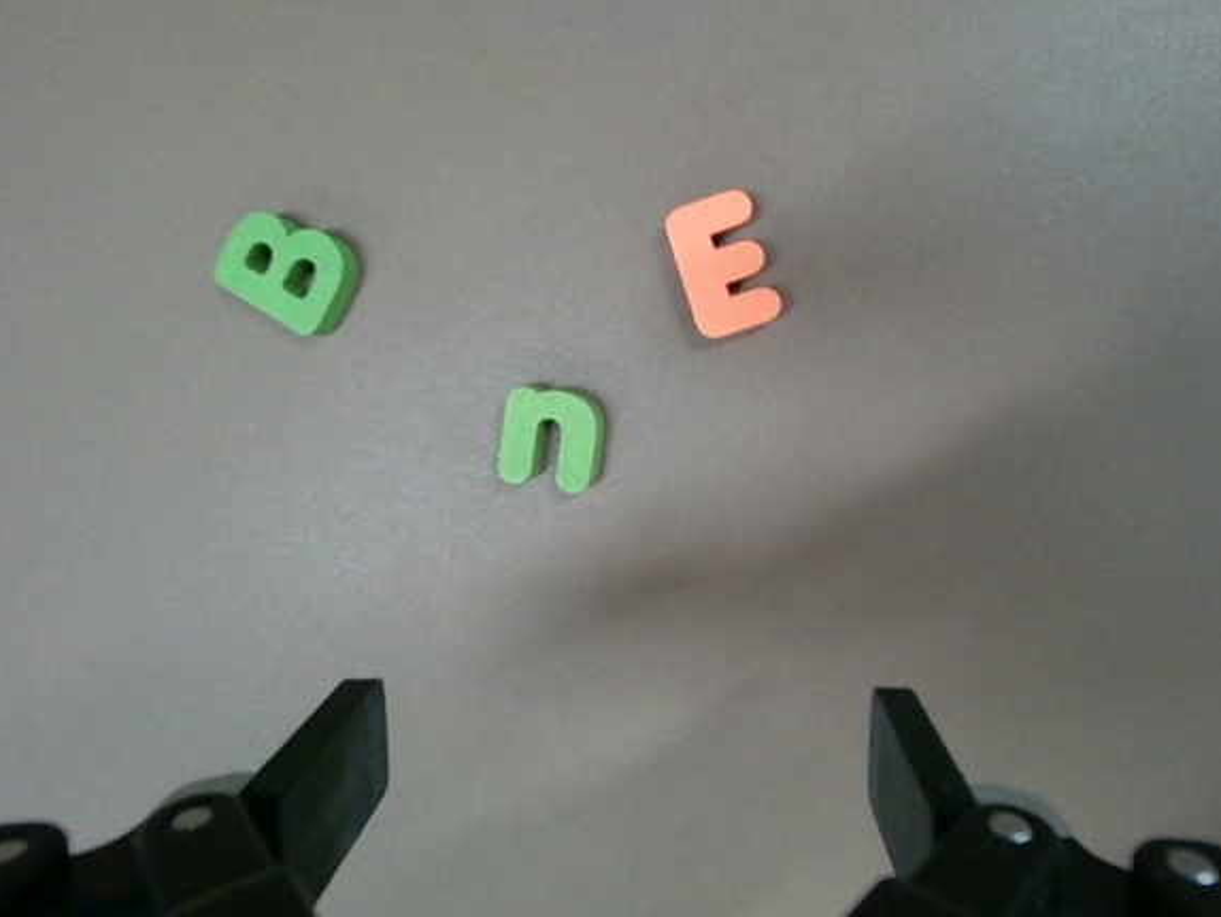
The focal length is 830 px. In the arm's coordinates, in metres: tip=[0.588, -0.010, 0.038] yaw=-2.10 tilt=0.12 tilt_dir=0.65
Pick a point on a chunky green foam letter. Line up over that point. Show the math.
Chunky green foam letter: at (534, 407)
Spot straight below the gripper: (659, 654)
Gap right in the picture ≈ -0.028 m
Gap up in the picture ≈ 0.064 m
Picture right, in the arm's axes = (cos(yaw), sin(yaw)) = (cos(-2.10), sin(-2.10)) = (-0.505, -0.863)
Picture up, in the arm's axes = (-sin(yaw), cos(yaw)) = (0.863, -0.505)
Move = gap right · picture right + gap up · picture up = -0.028 · (-0.505, -0.863) + 0.064 · (0.863, -0.505) = (0.069, -0.008) m
Goal = tip + move = (0.588, -0.010) + (0.069, -0.008) = (0.657, -0.018) m
Length of the move = √(0.069² + (-0.008)²) = 0.069 m
Lined up before the move (within 0.02 m)? 0.069 ≥ 0.02, so no
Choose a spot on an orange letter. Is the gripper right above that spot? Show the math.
Orange letter: at (709, 267)
Spot straight below the gripper: (659, 654)
Gap right in the picture ≈ 0.015 m
Gap up in the picture ≈ 0.096 m
Picture right, in the arm's axes = (cos(yaw), sin(yaw)) = (cos(-2.10), sin(-2.10)) = (-0.505, -0.863)
Picture up, in the arm's axes = (-sin(yaw), cos(yaw)) = (0.863, -0.505)
Move = gap right · picture right + gap up · picture up = 0.015 · (-0.505, -0.863) + 0.096 · (0.863, -0.505) = (0.075, -0.061) m
Goal = tip + move = (0.588, -0.010) + (0.075, -0.061) = (0.663, -0.071) m
Length of the move = √(0.075² + (-0.061)²) = 0.097 m
Lined up (within 0.02 m)? 0.097 ≥ 0.02, so no
